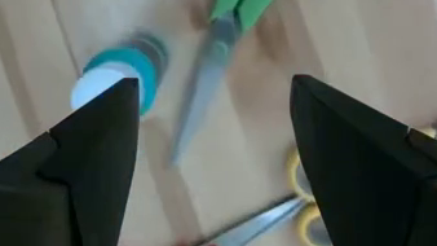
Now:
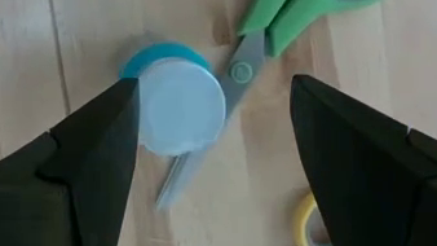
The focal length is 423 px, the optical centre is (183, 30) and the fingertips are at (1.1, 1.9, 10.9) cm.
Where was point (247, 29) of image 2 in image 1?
[216, 14]
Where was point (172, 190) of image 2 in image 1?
[181, 152]
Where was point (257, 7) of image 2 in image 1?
out of view
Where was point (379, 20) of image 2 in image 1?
out of view
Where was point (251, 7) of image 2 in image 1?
out of view
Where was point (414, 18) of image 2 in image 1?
out of view
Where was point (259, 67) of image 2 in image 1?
[234, 44]
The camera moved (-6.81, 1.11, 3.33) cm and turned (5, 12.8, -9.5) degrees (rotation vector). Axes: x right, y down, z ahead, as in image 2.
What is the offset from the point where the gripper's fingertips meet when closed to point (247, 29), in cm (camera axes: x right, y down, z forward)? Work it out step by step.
In image 1: (216, 14)
Lens distortion: small
Corrected for the turn = (216, 14) rotated by (-5, -12.8, 9.5) degrees = (120, 49)
Parallax in x = 120 - 247 = -127 px
Pixels from centre = 120 - 183 = -63 px
Depth = (focal length * move right - pixels from centre * move ahead) / parallax = (423 * (-6.81) - (-63) * 3.33) / (-127) = (-2880.63 - (-209.79)) / (-127) = -2670.84 / (-127) = 21.0 cm
Right of the camera = (x - centre x) * depth / focal length = (247 - 183) * 21.0 / 423 = 3.2 cm
Down from the camera = (y - centre y) * depth / focal length = (29 - 30) * 21.0 / 423 = 0.0 cm
Offset = (right, down, depth) - fingertips = (3.2, 0.0, 21.0) - (1.1, 1.9, 10.9) = (2.1, -1.9, 10.1) cm
Is that point where the fingertips would close? no
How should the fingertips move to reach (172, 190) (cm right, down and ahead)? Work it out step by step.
In image 1: (181, 152)
Lens distortion: small
Corrected for the turn = (181, 152) rotated by (-5, -12.8, 9.5) degrees = (59, 188)
Parallax in x = 59 - 172 = -113 px
Pixels from centre = 59 - 183 = -124 px
Depth = (focal length * move right - pixels from centre * move ahead) / parallax = (423 * (-6.81) - (-124) * 3.33) / (-113) = (-2880.63 - (-412.92)) / (-113) = -2467.71 / (-113) = 21.8 cm
Right of the camera = (x - centre x) * depth / focal length = (172 - 183) * 21.8 / 423 = -0.6 cm
Down from the camera = (y - centre y) * depth / focal length = (190 - 30) * 21.8 / 423 = 8.2 cm
Offset = (right, down, depth) - fingertips = (-0.6, 8.2, 21.8) - (1.1, 1.9, 10.9) = (-1.7, 6.3, 10.9) cm
Is that point where the fingertips would close? no
